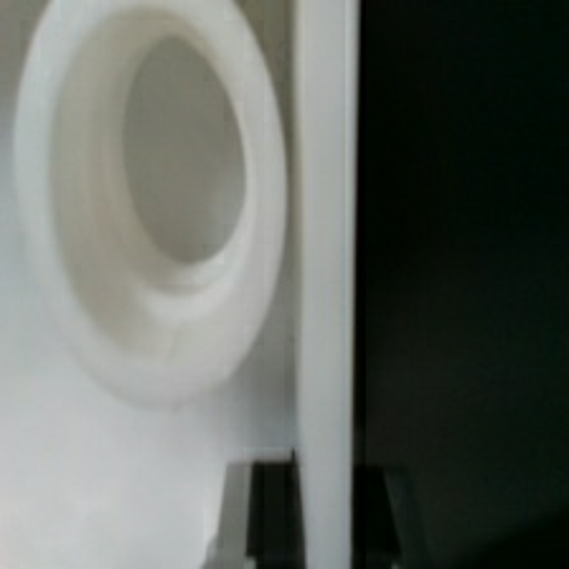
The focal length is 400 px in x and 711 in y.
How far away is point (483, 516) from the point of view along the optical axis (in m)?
0.115

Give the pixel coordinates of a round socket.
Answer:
(158, 191)

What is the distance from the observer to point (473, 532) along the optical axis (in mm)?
116

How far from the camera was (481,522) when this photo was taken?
0.115m
